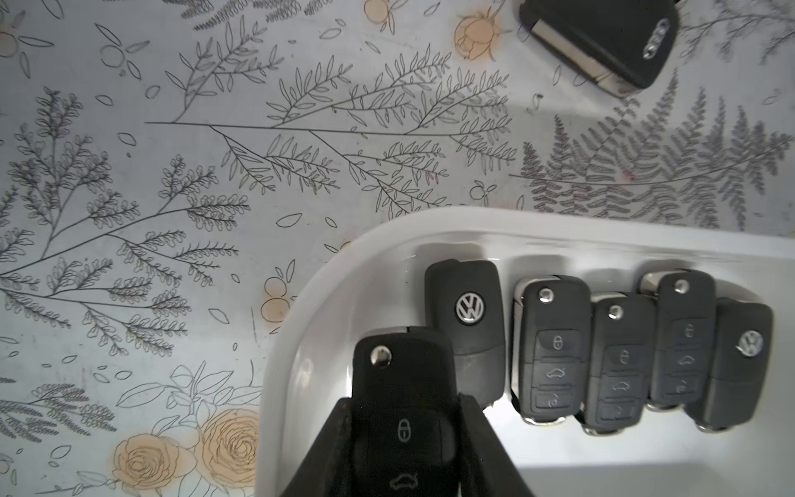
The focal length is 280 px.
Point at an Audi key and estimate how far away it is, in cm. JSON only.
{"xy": [550, 354], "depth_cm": 12.6}
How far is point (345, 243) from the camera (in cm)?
13.0
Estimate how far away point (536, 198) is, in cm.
13.9
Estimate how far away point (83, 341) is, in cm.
12.0
